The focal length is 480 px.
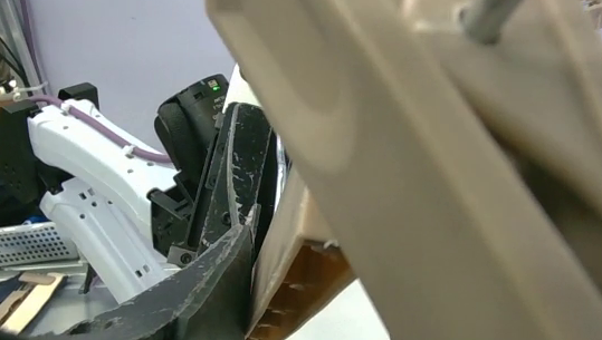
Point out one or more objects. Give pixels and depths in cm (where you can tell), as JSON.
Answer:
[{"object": "bar", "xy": [297, 255]}, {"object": "tan clip", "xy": [476, 200], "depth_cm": 4.7}]

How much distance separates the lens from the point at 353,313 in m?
0.079

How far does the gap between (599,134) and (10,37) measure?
83.3cm

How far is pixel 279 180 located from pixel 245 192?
2.0cm

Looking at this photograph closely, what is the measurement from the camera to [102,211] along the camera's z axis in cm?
52.7

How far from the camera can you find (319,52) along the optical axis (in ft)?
0.182

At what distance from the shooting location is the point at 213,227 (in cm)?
23.9

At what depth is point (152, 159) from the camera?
0.439 m

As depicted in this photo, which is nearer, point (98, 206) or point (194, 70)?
point (98, 206)

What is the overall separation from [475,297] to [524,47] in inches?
1.08

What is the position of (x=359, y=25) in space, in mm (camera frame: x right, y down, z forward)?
(6, -15, 51)

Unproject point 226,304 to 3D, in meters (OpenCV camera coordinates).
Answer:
(-0.013, 0.024, 0.086)

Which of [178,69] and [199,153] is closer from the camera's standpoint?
[199,153]

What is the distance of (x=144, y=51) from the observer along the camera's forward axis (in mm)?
737

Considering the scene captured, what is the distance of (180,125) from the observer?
1.127 ft

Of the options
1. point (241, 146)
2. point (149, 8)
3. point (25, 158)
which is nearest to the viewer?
point (241, 146)

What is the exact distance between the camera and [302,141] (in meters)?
0.062
